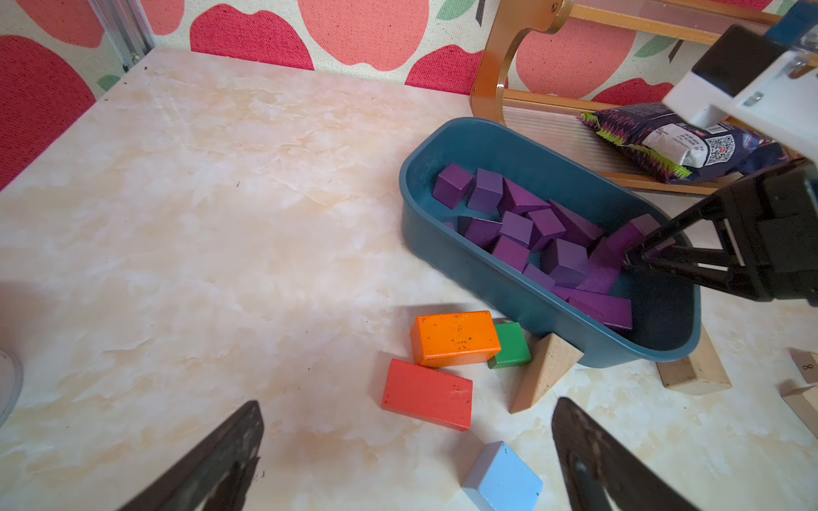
| approx. length of the flat red rectangular block | 6.0 cm |
| the flat red rectangular block distance from lens | 19.3 cm |
